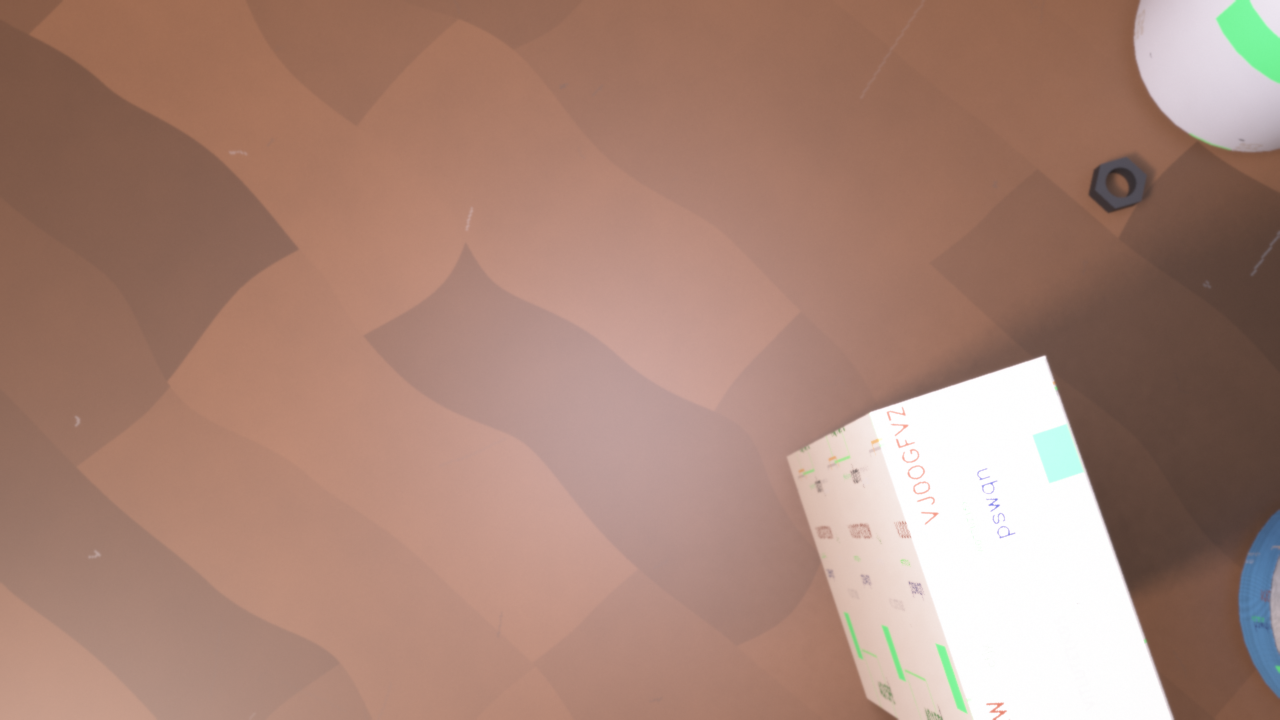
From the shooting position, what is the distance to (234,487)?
536mm

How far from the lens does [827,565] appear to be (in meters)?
0.521

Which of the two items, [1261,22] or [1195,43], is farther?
[1195,43]

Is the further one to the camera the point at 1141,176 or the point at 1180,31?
the point at 1141,176

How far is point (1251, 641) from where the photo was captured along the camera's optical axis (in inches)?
20.54

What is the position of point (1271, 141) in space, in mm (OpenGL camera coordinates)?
(210, 73, -531)

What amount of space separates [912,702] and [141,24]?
347mm

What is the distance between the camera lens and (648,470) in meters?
0.537

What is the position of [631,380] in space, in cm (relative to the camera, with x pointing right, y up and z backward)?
(-0.3, -0.7, -54.1)

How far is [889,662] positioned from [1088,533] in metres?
0.114

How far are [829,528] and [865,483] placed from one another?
99mm

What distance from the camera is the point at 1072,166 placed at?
55.0 centimetres

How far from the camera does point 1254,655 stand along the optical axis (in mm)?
523

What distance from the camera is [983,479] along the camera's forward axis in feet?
1.145

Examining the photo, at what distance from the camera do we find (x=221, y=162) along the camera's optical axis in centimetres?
54.8

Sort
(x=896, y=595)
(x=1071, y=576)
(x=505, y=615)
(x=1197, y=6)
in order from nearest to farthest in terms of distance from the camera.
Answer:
1. (x=1071, y=576)
2. (x=896, y=595)
3. (x=1197, y=6)
4. (x=505, y=615)
